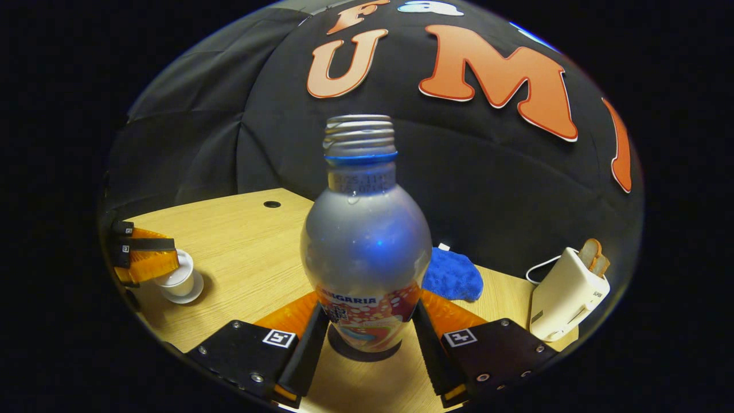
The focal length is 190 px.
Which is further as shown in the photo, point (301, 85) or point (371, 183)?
point (301, 85)

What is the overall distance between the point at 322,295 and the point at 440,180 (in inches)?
13.89

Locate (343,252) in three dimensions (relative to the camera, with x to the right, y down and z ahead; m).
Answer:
(-0.010, 0.018, 0.066)

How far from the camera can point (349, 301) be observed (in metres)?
0.073

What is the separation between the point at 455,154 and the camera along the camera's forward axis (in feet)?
1.087

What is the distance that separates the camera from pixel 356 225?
0.222 feet

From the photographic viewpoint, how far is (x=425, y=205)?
39.3 cm

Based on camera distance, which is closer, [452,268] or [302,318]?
[302,318]

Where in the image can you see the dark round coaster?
[358, 353]

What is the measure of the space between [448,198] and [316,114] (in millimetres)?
436

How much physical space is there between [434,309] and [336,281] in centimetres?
7.7

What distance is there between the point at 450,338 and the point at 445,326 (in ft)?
0.060

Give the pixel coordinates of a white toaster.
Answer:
(567, 295)

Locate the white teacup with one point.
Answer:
(179, 278)

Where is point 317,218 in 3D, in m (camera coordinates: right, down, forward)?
(-0.021, 0.003, 0.074)

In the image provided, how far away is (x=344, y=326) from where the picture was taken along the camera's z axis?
0.301ft

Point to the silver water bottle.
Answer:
(366,241)

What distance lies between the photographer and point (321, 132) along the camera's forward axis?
46.6 cm

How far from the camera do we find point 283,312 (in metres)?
0.095

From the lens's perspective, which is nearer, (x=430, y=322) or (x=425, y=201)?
(x=430, y=322)

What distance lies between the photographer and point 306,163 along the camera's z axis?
517mm
